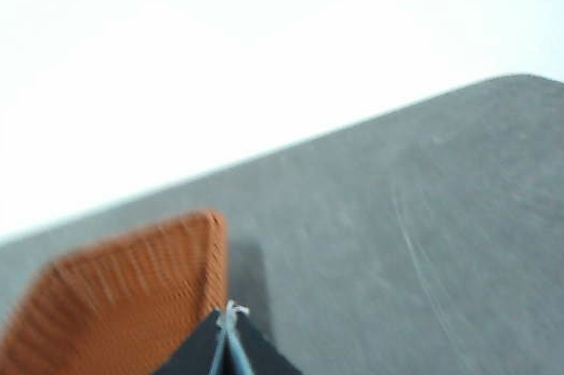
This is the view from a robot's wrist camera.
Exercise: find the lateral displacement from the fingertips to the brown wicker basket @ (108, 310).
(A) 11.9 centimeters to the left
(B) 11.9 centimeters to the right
A
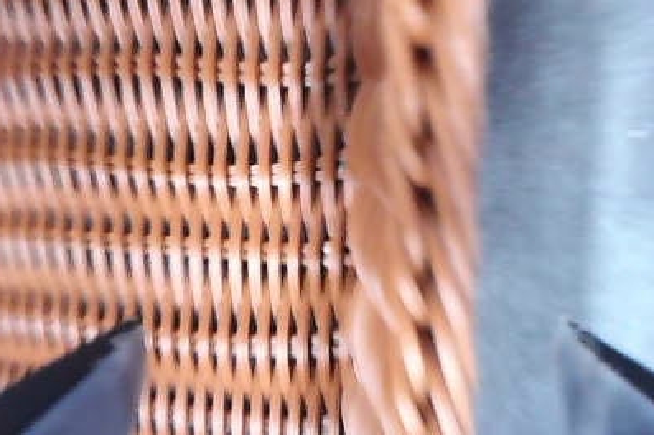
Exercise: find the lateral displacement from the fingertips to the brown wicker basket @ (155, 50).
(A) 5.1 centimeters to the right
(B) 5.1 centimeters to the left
B
